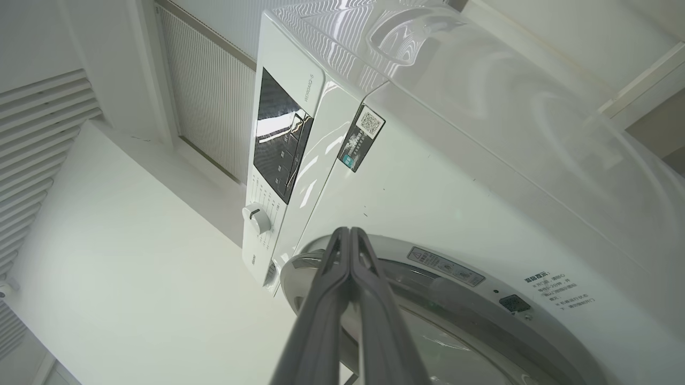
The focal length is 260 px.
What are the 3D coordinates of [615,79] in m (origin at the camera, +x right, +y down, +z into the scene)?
(0.816, -0.337, 0.755)

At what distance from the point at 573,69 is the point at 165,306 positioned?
1.929 m

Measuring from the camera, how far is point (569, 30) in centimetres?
74.7

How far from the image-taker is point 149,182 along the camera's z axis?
1358 mm

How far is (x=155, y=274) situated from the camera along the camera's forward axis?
131.1 centimetres

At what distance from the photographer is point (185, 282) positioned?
130.0 centimetres

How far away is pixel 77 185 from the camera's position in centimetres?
139.0

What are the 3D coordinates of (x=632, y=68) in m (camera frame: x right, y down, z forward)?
(0.840, -0.359, 0.722)

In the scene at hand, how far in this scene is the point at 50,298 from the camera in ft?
4.696

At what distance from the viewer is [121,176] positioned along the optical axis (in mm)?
1360

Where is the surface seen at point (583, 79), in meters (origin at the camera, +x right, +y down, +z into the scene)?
(0.740, -0.347, 0.790)

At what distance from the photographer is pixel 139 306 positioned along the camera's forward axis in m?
1.314

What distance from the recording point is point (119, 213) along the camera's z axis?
1.351m
